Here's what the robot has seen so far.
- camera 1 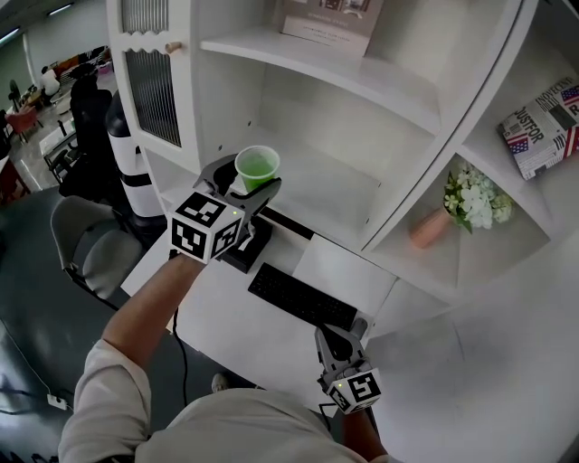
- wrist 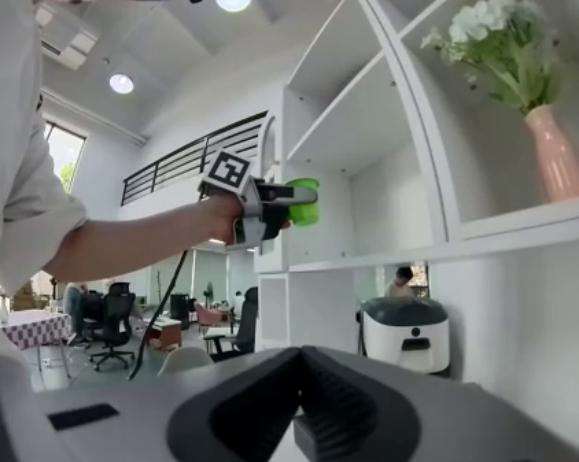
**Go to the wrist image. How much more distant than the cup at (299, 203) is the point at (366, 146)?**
0.15 metres

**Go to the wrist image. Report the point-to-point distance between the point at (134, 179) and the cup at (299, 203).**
5.55 metres

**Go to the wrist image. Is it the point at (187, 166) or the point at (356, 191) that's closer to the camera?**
the point at (356, 191)

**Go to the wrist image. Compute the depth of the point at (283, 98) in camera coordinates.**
0.65 metres

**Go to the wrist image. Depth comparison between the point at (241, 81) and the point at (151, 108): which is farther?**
the point at (151, 108)

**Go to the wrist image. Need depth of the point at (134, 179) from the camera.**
4.31 metres

